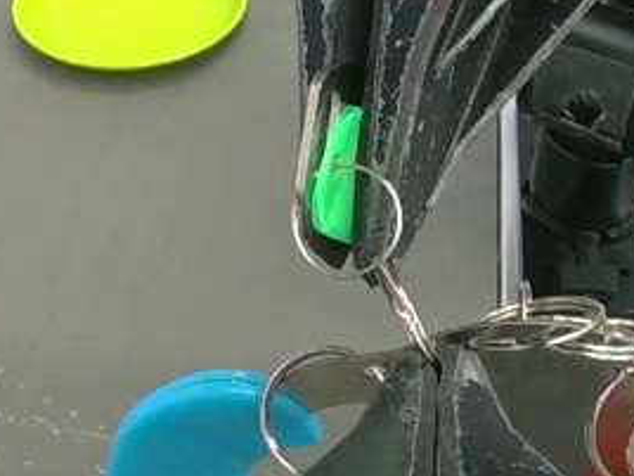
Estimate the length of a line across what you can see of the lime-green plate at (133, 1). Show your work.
Actual span ~ 15.3 cm
Edge pixels: (13, 3), (247, 3)
Span in the image = 247 - 13 = 234 px
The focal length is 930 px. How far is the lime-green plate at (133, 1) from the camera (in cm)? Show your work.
Distance from the camera = focal length * actual span / span in the image = 930 * 15.3 / 234 = 60.8 cm
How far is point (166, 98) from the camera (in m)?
0.577
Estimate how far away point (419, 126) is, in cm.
15.4
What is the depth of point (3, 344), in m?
0.449
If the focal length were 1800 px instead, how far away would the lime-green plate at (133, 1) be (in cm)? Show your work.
Distance from the camera = focal length * actual span / span in the image = 1800 * 15.3 / 234 = 117.7 cm
